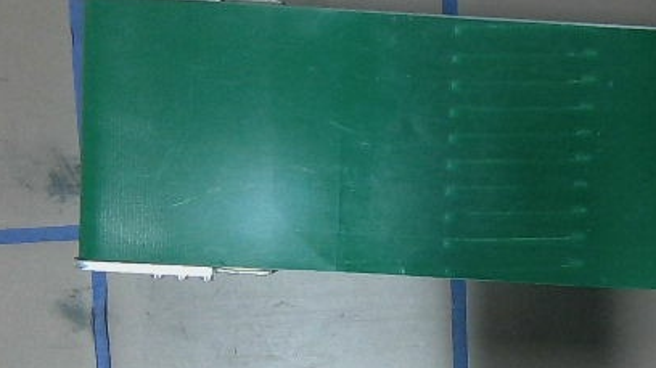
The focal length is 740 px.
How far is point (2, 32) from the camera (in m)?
0.49
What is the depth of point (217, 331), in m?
0.51
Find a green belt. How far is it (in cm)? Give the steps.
Location: (269, 137)
Opposite edges: (509, 280), (522, 22)
Size in pixels = √((522 - 509)² + (280 - 22)²) = 258 px
Actual size ≈ 14.8 cm
Depth = focal length × actual size / size in pixels = 740 × 14.8 / 258 = 42.4 cm
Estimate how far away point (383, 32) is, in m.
0.42
